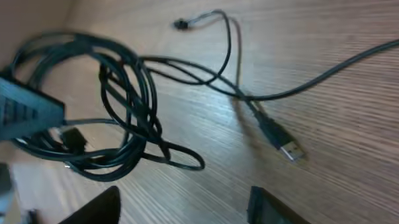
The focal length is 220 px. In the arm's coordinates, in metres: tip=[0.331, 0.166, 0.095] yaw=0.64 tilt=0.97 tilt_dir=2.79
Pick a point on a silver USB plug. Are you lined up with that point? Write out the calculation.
Silver USB plug: pixel (288, 147)
Going straight down, the gripper lands at: (270, 195)
Gap right in the image ≈ 0.019 m
Gap up in the image ≈ 0.037 m
Image right, in the arm's axes = (cos(yaw), sin(yaw)) = (cos(0.64), sin(0.64)) = (0.802, 0.597)
Image up, in the arm's axes = (-sin(yaw), cos(yaw)) = (-0.597, 0.802)
Move = gap right × image right + gap up × image up = 0.019 × (0.802, 0.597) + 0.037 × (-0.597, 0.802) = (-0.007, 0.041) m
New position = tip + move = (0.331, 0.166) + (-0.007, 0.041) = (0.324, 0.207) m
Length of the move = √((-0.007)² + 0.041²) = 0.042 m
Lined up (within 0.02 m)? 0.042 ≥ 0.02, so no
